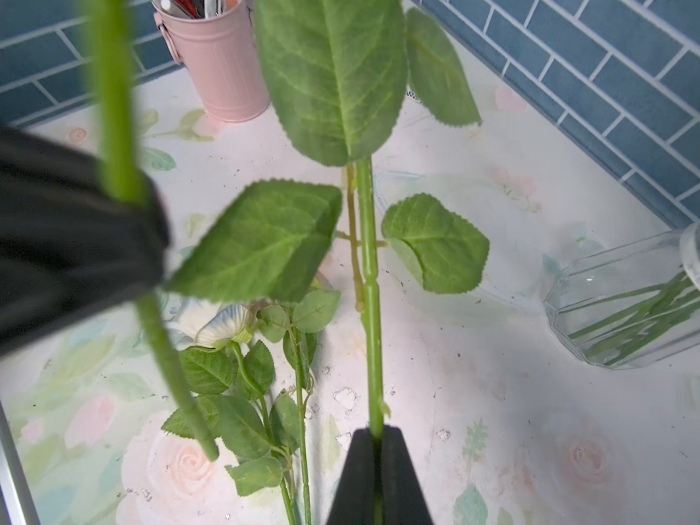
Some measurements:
(1) I'd like the distance from the camera to the spot at (116, 439).
[A] 15.1 cm
[B] 50.8 cm
[C] 8.3 cm
[D] 27.7 cm
Solution: [D] 27.7 cm
(2) Estimate the camera's range to the spot at (187, 469).
[A] 17.9 cm
[B] 8.0 cm
[C] 26.8 cm
[D] 11.9 cm
Solution: [C] 26.8 cm
(3) What's the distance from my viewpoint to the spot at (165, 272)?
[A] 3.1 cm
[B] 6.4 cm
[C] 13.1 cm
[D] 1.5 cm
Solution: [B] 6.4 cm
(4) what is distance of the spot at (152, 124) to the camera
[A] 42.3 cm
[B] 66.6 cm
[C] 104.8 cm
[D] 26.8 cm
Solution: [A] 42.3 cm
